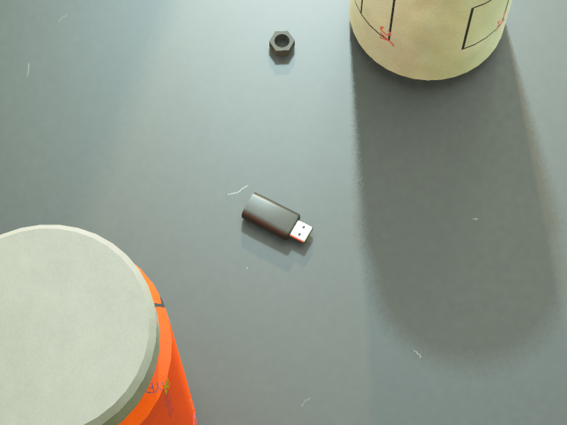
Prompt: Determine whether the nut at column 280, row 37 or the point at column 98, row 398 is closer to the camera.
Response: The point at column 98, row 398 is closer to the camera.

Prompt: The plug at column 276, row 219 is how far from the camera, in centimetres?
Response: It's 53.8 centimeters away.

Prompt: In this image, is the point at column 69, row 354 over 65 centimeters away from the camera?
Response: no

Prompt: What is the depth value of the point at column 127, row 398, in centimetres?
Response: Approximately 37.4 centimeters.

